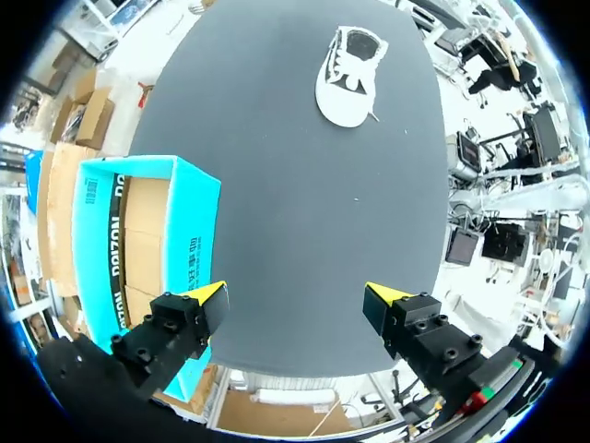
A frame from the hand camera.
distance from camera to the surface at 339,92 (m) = 0.26
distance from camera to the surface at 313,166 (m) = 0.31
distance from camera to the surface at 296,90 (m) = 0.30
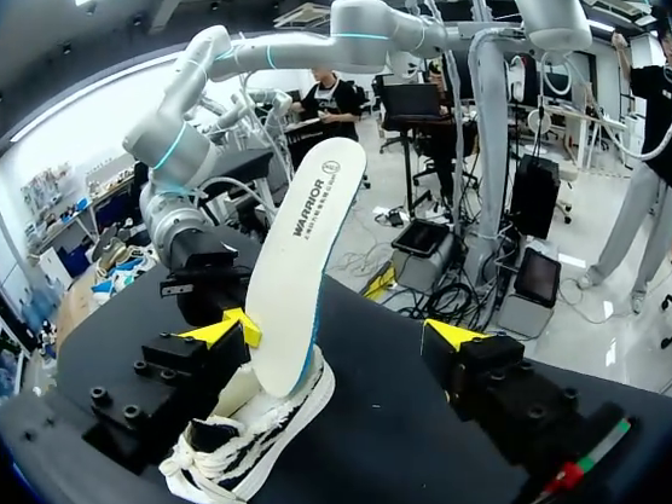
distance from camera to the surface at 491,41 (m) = 0.47
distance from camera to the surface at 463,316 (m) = 1.00
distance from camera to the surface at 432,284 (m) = 1.10
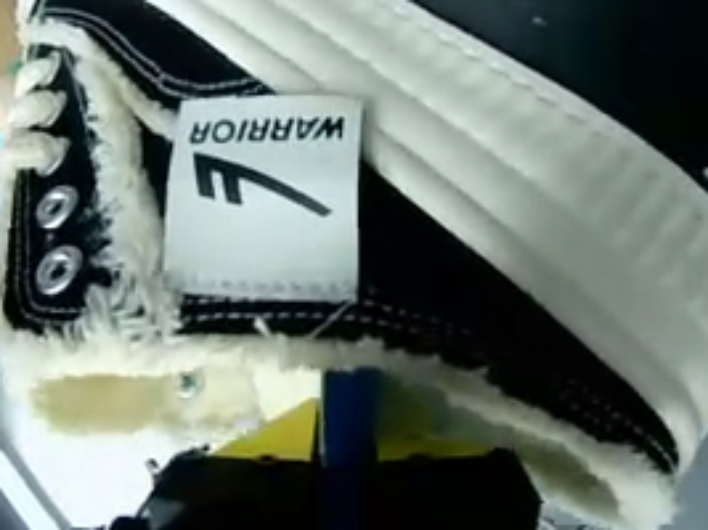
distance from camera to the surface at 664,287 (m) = 0.08
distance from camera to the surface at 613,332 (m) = 0.08
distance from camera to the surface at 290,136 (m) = 0.09
